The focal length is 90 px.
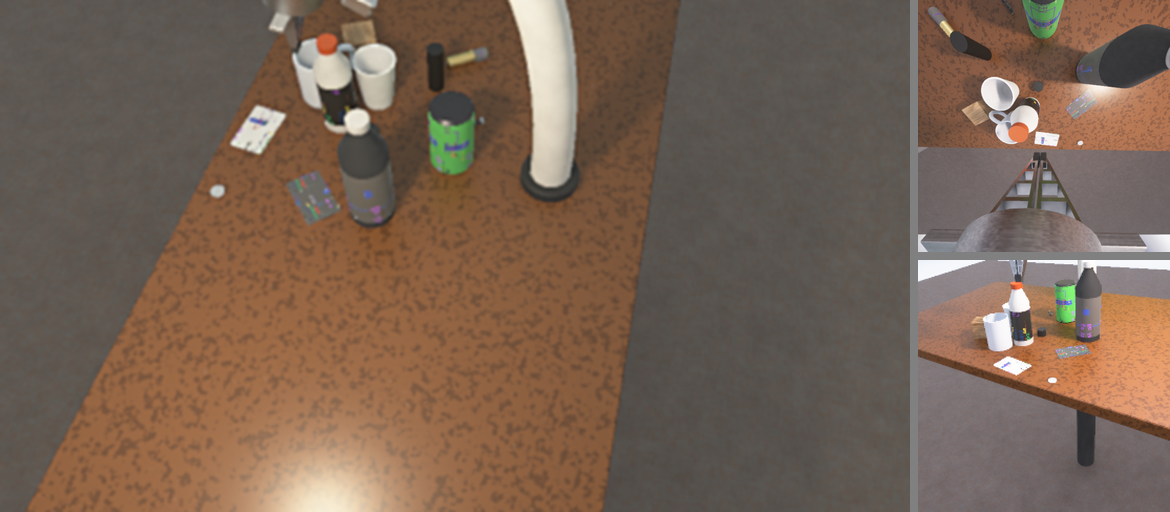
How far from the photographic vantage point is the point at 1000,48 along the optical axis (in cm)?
22.8

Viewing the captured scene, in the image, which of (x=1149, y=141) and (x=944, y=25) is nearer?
(x=944, y=25)

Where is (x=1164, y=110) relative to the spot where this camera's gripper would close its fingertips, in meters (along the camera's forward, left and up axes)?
(0.154, -0.394, 0.097)

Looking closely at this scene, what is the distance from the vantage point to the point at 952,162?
5.138 feet

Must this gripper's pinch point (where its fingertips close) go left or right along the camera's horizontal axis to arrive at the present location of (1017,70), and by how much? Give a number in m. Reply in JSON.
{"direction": "left", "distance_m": 0.066}

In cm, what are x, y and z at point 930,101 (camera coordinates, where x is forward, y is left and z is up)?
(28.5, 34.8, 7.5)

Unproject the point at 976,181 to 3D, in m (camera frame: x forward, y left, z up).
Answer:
(1.802, 1.300, -1.074)

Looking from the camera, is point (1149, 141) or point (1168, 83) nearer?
point (1168, 83)

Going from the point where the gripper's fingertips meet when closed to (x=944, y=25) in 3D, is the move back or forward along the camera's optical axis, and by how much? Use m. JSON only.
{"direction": "forward", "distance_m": 0.048}

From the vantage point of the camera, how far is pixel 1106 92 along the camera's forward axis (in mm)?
276

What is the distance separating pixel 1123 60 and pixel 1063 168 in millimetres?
1759

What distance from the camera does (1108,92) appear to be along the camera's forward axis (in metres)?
0.276

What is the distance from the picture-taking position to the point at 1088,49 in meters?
0.230

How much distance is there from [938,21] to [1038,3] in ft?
0.758

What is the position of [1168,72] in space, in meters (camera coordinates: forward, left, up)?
(0.253, -0.339, 0.146)

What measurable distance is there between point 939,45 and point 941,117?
0.203 meters

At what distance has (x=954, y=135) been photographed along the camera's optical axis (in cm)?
34.1

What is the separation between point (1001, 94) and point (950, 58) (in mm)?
149

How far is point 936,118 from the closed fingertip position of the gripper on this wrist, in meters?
0.392

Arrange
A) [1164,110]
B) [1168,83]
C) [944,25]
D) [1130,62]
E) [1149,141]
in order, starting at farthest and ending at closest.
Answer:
[1149,141], [1164,110], [1168,83], [944,25], [1130,62]

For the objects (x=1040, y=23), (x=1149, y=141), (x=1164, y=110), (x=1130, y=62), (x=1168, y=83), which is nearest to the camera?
(x=1130, y=62)

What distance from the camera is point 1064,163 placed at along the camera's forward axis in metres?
1.600

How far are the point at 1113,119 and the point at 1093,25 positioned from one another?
25.9cm

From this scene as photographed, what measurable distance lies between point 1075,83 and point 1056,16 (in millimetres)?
144

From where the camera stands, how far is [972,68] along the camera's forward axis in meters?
0.246

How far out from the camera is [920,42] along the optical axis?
22.3cm

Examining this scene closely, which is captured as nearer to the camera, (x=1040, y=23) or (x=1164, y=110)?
(x=1040, y=23)
